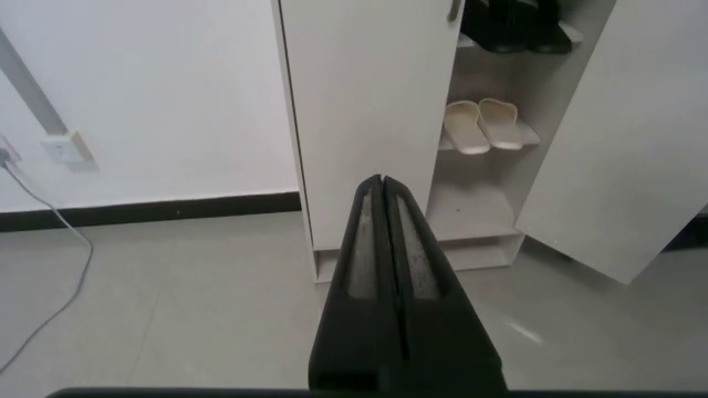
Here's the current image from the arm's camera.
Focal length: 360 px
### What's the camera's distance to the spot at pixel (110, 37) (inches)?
29.7 in

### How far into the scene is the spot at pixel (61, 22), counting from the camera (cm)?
73.0 cm

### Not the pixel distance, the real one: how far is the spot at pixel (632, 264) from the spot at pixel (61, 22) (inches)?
49.8 in

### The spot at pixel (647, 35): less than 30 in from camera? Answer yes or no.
yes

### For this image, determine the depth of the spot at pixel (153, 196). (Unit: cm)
105.0 cm

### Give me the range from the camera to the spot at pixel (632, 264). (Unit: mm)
743 mm

